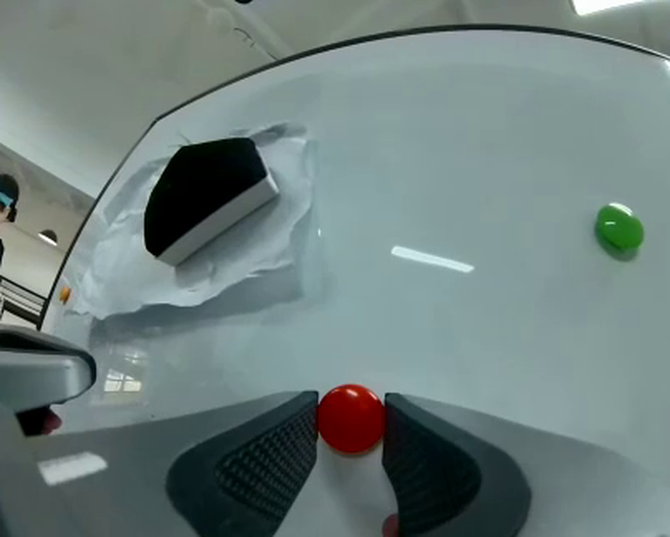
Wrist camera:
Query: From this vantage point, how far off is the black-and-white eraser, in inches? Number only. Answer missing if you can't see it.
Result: 6.6
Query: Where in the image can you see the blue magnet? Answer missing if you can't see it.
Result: missing
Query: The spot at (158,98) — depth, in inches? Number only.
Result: 91.9
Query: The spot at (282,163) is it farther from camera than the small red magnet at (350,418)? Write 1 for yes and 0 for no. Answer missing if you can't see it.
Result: 1
